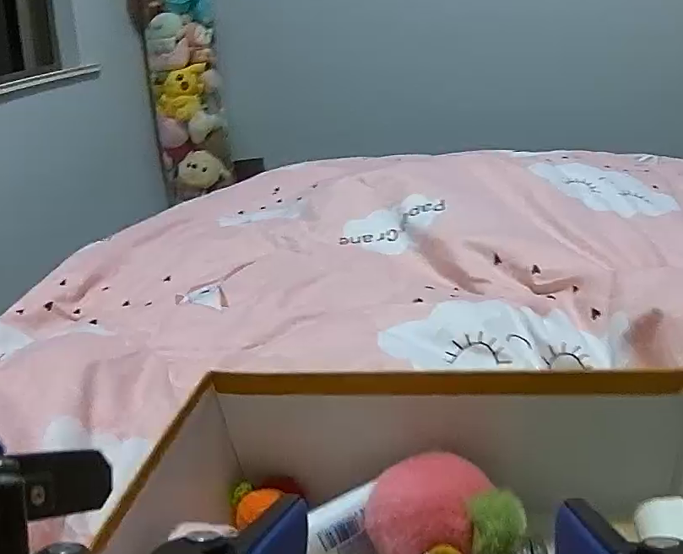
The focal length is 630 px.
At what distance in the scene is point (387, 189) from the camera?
982 millimetres

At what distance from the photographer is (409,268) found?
0.805 m

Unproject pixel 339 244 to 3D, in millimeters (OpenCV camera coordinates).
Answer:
(-3, -48, 915)

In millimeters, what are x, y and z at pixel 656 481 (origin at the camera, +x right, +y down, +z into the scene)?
(195, 125, 345)

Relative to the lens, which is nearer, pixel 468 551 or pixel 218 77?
pixel 468 551

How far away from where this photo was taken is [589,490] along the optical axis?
1.184 feet

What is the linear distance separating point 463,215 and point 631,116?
138.0 centimetres

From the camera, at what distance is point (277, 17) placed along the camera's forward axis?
216.5 centimetres

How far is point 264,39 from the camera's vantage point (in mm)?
2212

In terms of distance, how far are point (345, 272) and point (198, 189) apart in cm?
165.5

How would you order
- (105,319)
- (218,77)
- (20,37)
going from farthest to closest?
(218,77), (20,37), (105,319)

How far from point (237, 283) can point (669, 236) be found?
0.575 meters

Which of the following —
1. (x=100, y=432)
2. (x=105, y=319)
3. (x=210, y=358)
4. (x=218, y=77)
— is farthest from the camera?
(x=218, y=77)

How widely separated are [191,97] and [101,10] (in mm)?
480

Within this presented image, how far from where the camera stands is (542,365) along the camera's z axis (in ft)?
1.719

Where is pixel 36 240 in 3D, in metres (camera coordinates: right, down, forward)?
(-0.924, -0.132, 1.757)

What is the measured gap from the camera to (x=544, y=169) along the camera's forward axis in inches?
38.08

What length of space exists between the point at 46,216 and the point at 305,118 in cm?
98.6

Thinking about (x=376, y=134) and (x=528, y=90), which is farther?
(x=376, y=134)

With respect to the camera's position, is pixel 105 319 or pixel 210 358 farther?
pixel 105 319

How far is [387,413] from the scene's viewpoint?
1.223 ft

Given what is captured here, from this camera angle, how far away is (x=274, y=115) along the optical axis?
91.12 inches

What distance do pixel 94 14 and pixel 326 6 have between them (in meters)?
0.815
